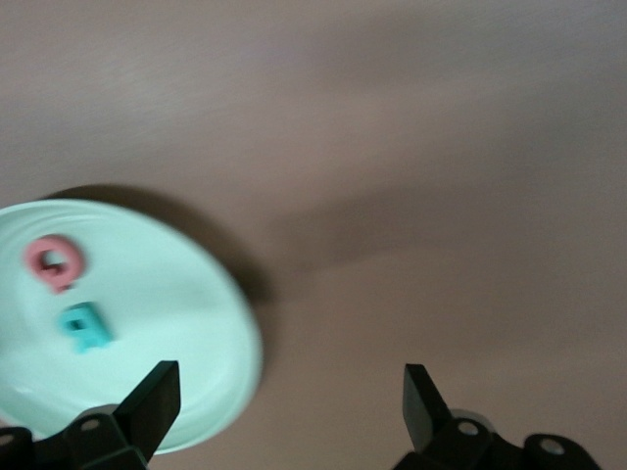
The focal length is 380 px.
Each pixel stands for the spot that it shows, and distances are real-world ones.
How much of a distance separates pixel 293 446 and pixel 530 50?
0.324m

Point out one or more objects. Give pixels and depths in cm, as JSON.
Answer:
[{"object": "mint green plate", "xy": [197, 322], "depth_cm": 25.7}, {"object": "teal letter", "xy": [86, 326], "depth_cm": 25.2}, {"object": "pink letter", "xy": [55, 263], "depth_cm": 23.7}]

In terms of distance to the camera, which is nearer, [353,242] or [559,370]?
[353,242]

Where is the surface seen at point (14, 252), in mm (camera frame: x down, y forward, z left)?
(8, 233, 187)

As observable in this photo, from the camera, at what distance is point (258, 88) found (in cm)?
20.5

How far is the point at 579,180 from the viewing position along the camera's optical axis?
0.227 m

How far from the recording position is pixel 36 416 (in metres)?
0.270

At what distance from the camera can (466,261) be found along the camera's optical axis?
0.812ft

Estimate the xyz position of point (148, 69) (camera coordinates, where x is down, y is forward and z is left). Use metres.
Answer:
(-0.091, 0.200, 0.089)

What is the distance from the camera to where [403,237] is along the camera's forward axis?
240 mm

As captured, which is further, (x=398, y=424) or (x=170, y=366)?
(x=398, y=424)

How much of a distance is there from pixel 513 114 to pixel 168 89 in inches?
7.51

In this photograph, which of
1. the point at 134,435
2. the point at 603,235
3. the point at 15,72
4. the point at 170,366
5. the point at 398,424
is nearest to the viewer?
the point at 134,435

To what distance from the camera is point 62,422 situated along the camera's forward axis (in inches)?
10.88

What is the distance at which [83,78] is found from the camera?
0.202 m

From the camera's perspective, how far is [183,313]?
0.255 m

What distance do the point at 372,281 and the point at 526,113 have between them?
0.439ft

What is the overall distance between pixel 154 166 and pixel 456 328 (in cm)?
22.5
